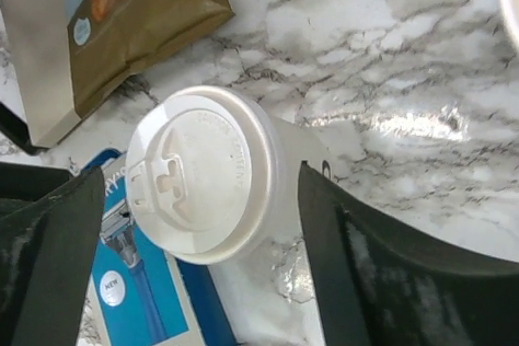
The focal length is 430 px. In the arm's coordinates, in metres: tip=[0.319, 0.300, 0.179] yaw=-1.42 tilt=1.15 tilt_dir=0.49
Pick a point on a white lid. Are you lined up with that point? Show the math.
White lid: at (198, 203)
Spot straight below the gripper: (273, 183)
Error right in the picture ≈ -0.038 m
Error up in the picture ≈ -0.008 m
Picture right, in the arm's axes = (cos(yaw), sin(yaw)) = (cos(-1.42), sin(-1.42)) = (0.150, -0.989)
Picture up, in the arm's axes = (-sin(yaw), cos(yaw)) = (0.989, 0.150)
Move = error right * picture right + error up * picture up = -0.038 * (0.150, -0.989) + (-0.008) * (0.989, 0.150) = (-0.014, 0.036) m
New position = tip + move = (0.319, 0.300) + (-0.014, 0.036) = (0.305, 0.336) m
Distance to move = sqrt((-0.014)^2 + 0.036^2) = 0.039 m
Lined up (within 0.02 m)? 0.039 >= 0.02, so no
